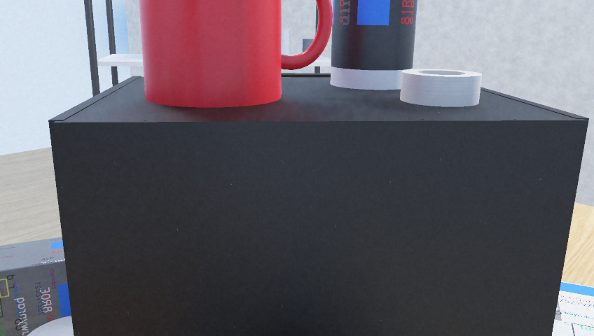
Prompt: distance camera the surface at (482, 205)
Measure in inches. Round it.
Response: Its depth is about 12 in.

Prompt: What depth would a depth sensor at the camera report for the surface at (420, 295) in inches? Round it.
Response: Roughly 12 in from the viewpoint.

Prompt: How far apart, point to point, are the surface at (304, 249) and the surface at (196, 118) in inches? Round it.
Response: 4 in or so.

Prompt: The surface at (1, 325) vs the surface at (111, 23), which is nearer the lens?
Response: The surface at (1, 325) sits closer.

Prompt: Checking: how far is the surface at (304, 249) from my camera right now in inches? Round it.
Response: 12 in.

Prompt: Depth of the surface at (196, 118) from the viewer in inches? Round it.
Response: 11 in, roughly.

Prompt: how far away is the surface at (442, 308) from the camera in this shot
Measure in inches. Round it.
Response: 12 in from the camera.

